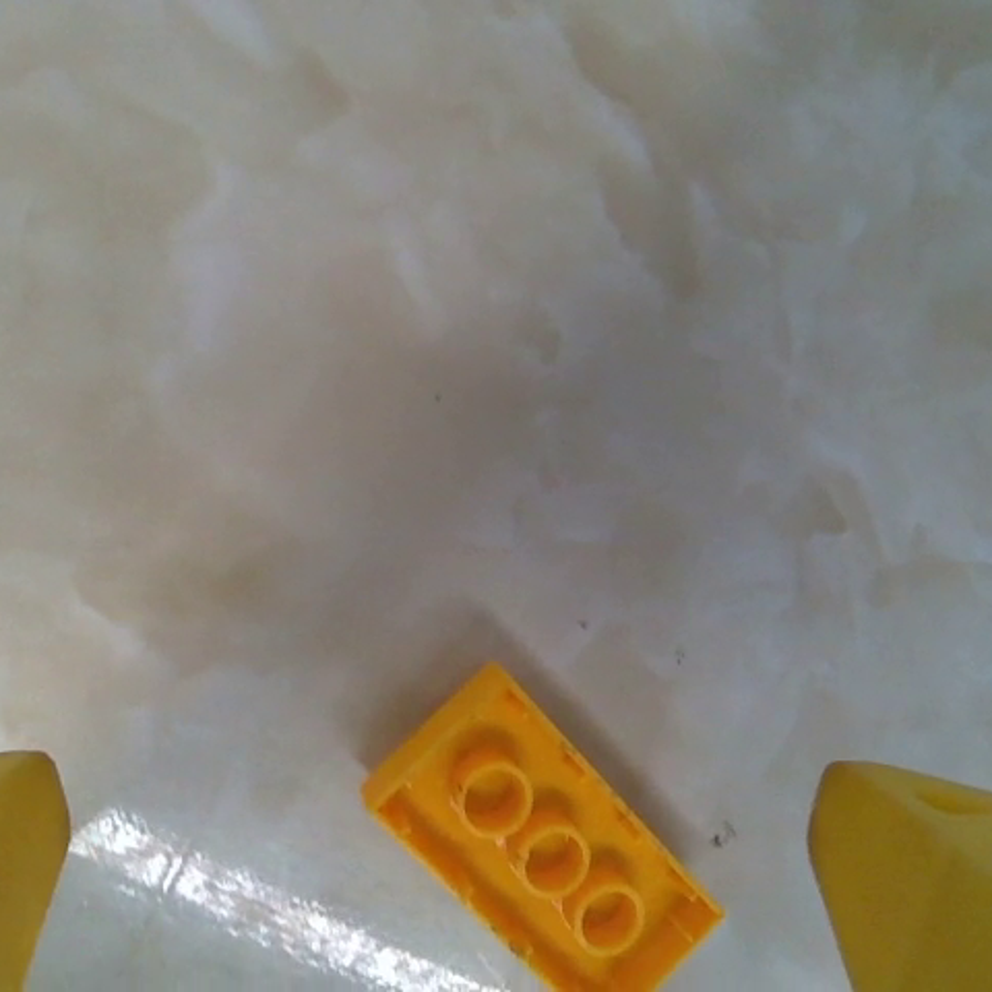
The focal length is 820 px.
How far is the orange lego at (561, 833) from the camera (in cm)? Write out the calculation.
Physical span ≈ 3.1 cm
Edge pixels: (478, 914), (609, 788)
Span in the image = √((609 − 478)² + (914 − 788)²) = 182 px
Depth = focal length × physical span ÷ span in the image = 820 × 3.1 ÷ 182 = 14.0 cm
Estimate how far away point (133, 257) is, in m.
0.129
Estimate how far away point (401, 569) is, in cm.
14.2
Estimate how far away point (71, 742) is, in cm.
13.3
